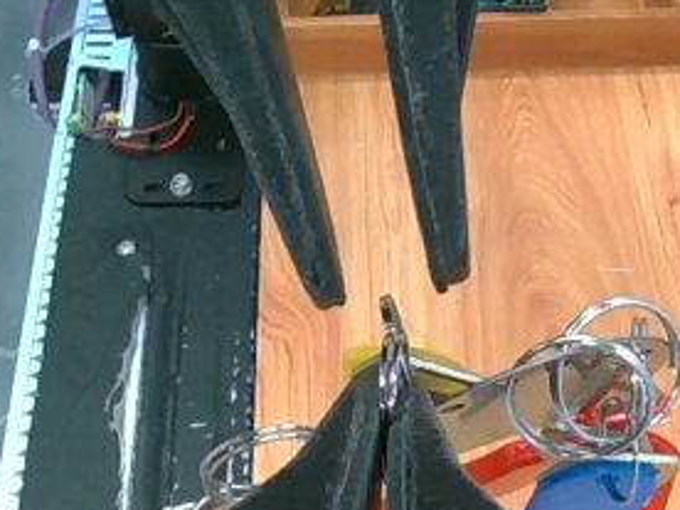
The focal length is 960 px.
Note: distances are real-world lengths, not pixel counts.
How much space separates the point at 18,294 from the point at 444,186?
0.477 m

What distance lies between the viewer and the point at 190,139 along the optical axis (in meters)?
0.615

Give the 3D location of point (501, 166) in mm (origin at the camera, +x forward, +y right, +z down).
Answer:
(607, 103, -56)

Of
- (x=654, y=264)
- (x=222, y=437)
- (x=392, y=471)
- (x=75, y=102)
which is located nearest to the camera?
(x=392, y=471)

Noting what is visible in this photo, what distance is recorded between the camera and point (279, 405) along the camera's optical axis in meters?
0.530

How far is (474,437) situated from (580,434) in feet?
0.060

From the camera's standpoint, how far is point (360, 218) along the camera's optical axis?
59.0 centimetres

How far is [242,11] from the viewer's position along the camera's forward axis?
0.413 ft

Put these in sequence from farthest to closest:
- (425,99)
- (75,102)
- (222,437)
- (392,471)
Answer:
(75,102) → (222,437) → (425,99) → (392,471)

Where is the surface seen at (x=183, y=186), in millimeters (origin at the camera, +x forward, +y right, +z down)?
(597, -94, -42)

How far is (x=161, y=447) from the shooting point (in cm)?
52.0

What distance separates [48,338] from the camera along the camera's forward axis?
0.552m

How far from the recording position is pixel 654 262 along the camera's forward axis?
22.35 inches

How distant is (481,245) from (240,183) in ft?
0.500

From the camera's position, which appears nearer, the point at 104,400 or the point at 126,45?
the point at 104,400

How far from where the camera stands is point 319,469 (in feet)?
0.348

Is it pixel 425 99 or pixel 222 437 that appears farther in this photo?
pixel 222 437

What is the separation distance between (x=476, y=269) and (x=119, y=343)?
210mm

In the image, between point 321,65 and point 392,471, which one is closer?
point 392,471

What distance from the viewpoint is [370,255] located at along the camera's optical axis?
577 mm

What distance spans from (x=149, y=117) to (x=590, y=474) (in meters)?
0.502

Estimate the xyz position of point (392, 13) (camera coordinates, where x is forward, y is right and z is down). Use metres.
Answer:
(0.125, 0.007, -0.031)

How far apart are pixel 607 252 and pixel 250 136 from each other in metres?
0.474
